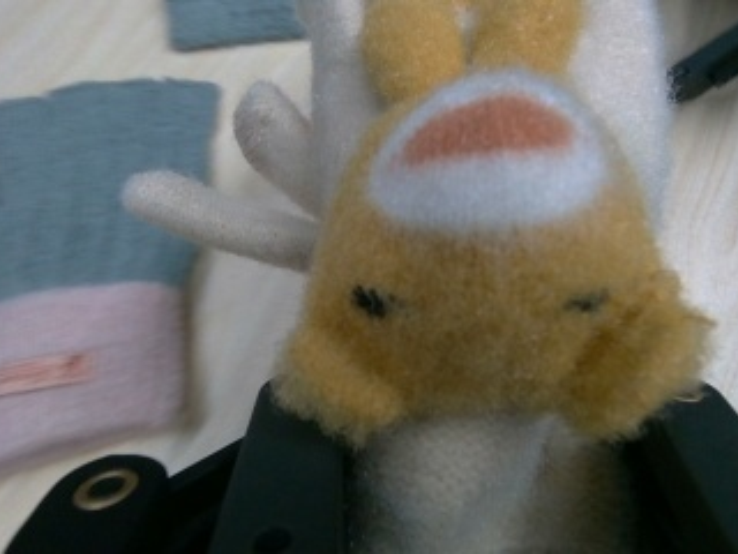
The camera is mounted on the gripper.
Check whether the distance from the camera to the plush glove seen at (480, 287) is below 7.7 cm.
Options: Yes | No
Yes
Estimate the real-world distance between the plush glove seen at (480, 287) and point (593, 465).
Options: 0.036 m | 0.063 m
0.036 m
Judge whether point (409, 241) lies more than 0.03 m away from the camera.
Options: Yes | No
Yes
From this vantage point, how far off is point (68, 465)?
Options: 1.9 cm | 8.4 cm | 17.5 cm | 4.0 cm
17.5 cm
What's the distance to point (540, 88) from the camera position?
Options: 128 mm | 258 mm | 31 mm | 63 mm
63 mm
